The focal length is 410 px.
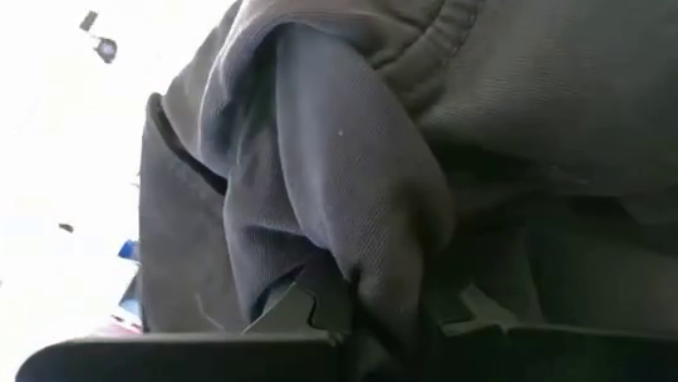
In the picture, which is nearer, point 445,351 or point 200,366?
point 200,366

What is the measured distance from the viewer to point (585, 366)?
0.04 m

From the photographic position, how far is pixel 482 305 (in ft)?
0.22

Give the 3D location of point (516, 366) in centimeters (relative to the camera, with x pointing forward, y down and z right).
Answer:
(3.9, 1.6, 1.7)

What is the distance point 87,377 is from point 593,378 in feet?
0.14

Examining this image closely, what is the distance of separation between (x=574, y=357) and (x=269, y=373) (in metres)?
0.03

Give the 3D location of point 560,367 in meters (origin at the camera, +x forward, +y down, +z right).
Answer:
(0.035, 0.015, 0.019)

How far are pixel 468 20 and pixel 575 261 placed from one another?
7.9 cm

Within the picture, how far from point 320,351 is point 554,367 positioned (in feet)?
0.07

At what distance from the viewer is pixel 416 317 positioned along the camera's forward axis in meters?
0.07

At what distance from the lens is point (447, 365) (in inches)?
2.12

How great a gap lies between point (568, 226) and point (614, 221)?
16 millimetres

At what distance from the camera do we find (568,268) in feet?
0.40

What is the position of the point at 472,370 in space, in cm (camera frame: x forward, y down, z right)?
(4.7, 2.1, 1.5)

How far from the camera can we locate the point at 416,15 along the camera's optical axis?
9.7cm

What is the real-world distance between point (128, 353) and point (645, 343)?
0.04m

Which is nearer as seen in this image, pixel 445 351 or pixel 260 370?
pixel 260 370

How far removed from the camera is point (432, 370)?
59mm

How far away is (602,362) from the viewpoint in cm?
3.5

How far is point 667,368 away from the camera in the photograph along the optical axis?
0.117ft
